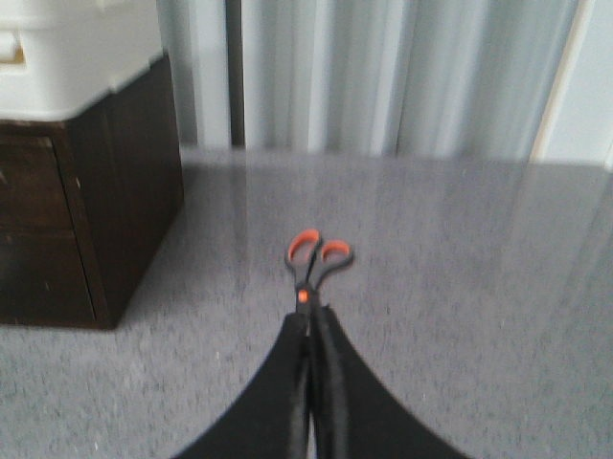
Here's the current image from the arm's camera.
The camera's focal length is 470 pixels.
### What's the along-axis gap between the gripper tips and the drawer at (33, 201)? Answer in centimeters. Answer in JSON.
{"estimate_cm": 24.0}

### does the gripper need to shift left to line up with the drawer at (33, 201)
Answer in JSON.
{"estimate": true}

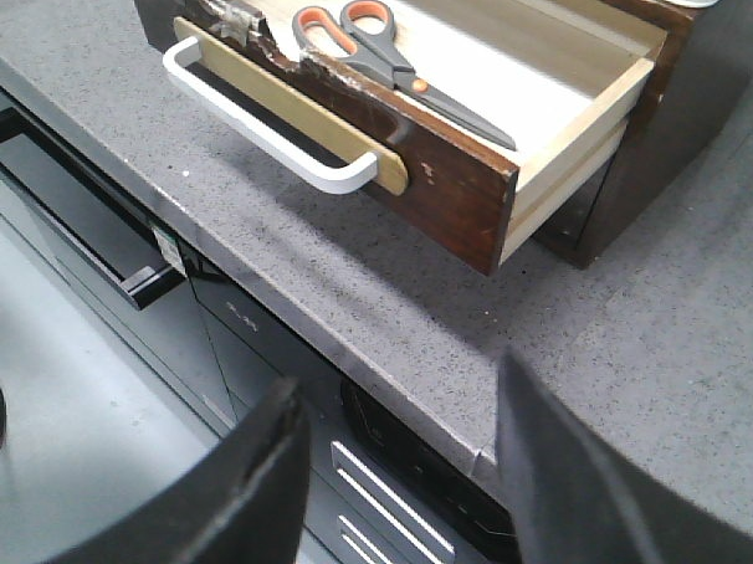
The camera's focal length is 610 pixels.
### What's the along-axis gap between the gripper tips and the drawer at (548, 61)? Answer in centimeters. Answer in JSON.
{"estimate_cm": 36.9}

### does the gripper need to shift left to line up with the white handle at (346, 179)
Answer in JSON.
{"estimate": true}

